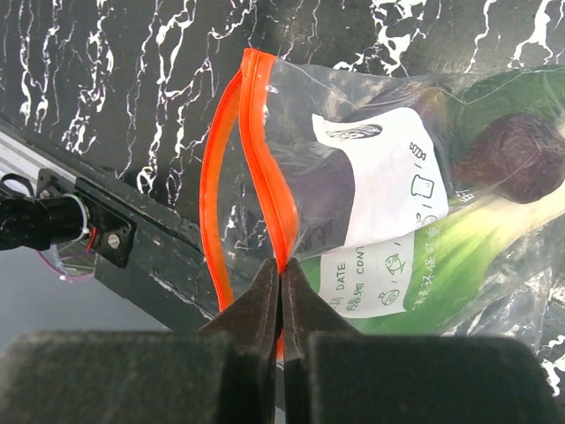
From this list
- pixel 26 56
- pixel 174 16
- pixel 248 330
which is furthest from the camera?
pixel 26 56

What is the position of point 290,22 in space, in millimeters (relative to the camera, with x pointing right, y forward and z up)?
(8, 356, 176)

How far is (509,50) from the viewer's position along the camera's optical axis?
0.922 feet

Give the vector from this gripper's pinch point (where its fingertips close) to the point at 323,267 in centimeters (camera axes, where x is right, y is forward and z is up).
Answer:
(1.7, 0.4, -0.1)

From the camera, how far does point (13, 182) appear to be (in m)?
0.588

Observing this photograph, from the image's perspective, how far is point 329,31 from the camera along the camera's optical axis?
1.118 ft

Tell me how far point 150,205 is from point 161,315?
143mm

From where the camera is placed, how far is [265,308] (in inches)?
3.70

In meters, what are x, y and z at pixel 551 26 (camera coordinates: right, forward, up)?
(0.190, 0.268, 0.132)

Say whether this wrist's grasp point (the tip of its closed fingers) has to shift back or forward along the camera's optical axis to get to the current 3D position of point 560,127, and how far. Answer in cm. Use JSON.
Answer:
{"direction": "forward", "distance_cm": 11.3}

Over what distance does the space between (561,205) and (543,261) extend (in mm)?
49

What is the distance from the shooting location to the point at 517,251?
11.20 inches

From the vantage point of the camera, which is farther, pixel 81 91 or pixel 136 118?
pixel 81 91

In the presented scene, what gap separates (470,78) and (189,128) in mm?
284

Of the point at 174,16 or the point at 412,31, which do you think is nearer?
the point at 412,31

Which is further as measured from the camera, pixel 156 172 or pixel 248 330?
pixel 156 172

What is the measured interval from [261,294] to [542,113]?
0.267m

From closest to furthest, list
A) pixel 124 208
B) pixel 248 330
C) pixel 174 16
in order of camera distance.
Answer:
pixel 248 330, pixel 174 16, pixel 124 208

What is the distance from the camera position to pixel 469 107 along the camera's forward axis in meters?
0.285

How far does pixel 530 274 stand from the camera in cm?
29.3

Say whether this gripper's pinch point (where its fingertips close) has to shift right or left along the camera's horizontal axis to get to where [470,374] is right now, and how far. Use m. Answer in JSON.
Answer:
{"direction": "right", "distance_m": 0.017}

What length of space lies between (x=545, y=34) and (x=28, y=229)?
1.737ft

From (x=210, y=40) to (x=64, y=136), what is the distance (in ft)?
0.904

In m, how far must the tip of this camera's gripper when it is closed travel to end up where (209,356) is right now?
0.116

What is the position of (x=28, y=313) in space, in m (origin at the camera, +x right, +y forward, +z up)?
(-0.432, 0.648, -0.172)

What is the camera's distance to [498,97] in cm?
28.3

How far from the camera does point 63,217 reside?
0.483 m
